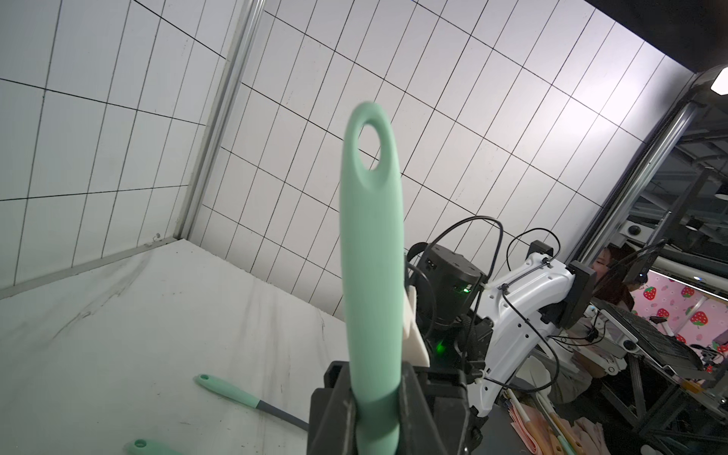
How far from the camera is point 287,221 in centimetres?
71.1

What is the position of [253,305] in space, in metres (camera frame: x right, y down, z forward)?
(-0.289, 0.171, 0.601)

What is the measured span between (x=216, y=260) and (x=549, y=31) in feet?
3.16

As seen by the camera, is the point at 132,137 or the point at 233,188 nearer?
the point at 132,137

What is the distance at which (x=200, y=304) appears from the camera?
52.9 centimetres

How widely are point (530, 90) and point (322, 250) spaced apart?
0.65 metres

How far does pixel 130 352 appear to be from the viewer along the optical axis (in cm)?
39.1

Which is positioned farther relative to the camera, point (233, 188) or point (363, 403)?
point (233, 188)

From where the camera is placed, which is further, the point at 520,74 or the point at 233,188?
the point at 233,188

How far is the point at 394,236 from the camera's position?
0.198ft

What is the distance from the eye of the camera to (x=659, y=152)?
609 mm

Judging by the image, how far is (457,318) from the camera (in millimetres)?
278

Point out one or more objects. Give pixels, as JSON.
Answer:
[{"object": "handle", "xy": [372, 256]}]

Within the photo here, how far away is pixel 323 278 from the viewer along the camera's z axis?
2.433ft

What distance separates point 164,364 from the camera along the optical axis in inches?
15.78

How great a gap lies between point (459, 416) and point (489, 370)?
322 millimetres

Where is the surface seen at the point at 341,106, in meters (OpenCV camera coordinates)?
(-0.087, -0.286, 0.640)

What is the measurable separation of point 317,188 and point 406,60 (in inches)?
14.45
